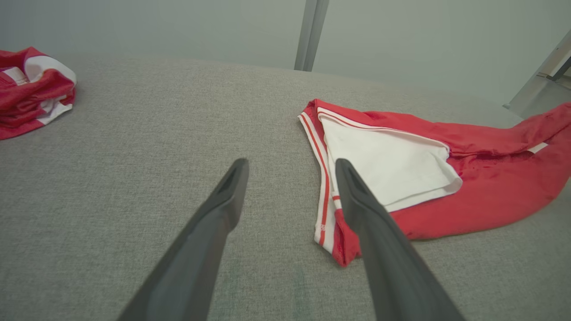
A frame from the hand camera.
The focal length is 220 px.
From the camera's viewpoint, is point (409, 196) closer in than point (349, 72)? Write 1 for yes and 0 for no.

1

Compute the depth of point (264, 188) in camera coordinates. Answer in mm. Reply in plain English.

The distance from the camera to point (264, 188) is 201 mm.

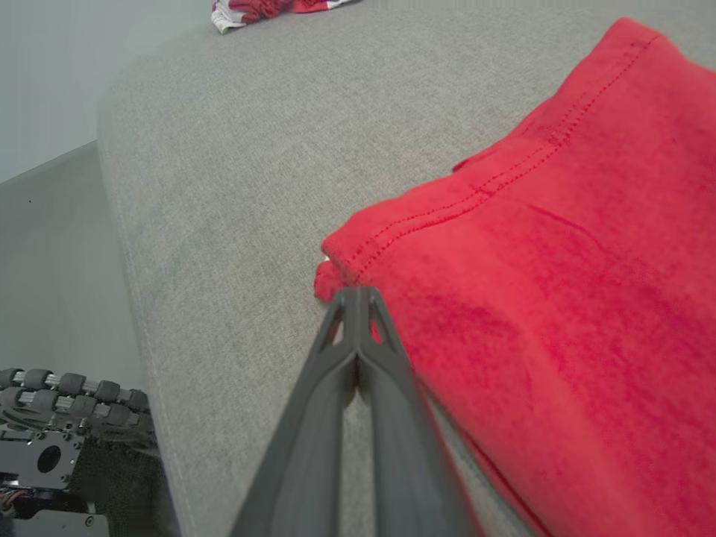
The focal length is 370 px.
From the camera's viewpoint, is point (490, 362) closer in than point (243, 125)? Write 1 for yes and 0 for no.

1

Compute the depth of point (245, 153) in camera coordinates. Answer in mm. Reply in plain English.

The distance from the camera to point (245, 153) is 236 mm.

